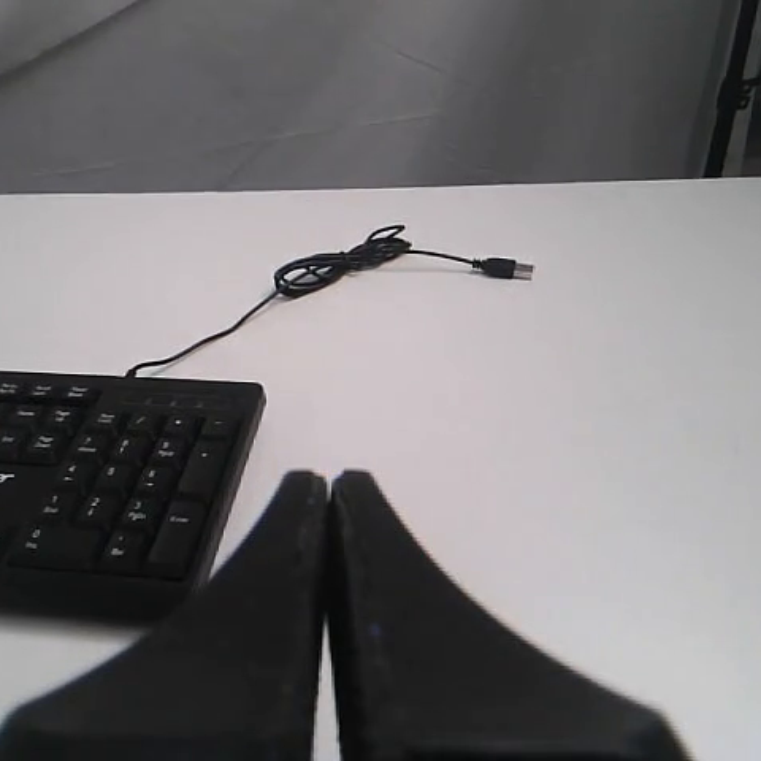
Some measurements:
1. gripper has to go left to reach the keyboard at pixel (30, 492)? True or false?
true
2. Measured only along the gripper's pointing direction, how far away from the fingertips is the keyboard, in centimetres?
17.9cm
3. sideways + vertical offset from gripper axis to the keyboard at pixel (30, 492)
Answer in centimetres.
left 11.6cm / down 9.3cm
